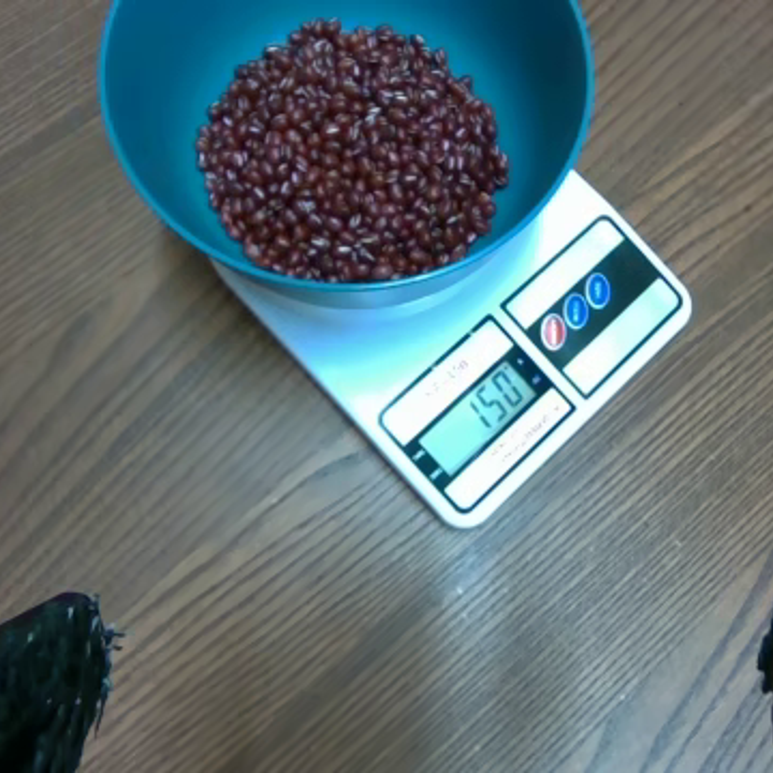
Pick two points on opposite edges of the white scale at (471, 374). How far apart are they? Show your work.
Physical size ≈ 14.9 cm
Edge pixels: (342, 405), (585, 183)
Apparent size = sqrt((585 - 342)^2 + (405 - 183)^2) = 329 px
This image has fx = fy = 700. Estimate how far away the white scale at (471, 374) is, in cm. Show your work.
Depth = focal length * physical size / apparent size = 700 * 14.9 / 329 = 31.7 cm
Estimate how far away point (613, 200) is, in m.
0.34
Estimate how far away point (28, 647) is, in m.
0.08
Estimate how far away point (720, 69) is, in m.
0.37
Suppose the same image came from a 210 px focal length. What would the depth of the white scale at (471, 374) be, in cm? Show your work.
Depth = focal length * physical size / apparent size = 210 * 14.9 / 329 = 9.5 cm
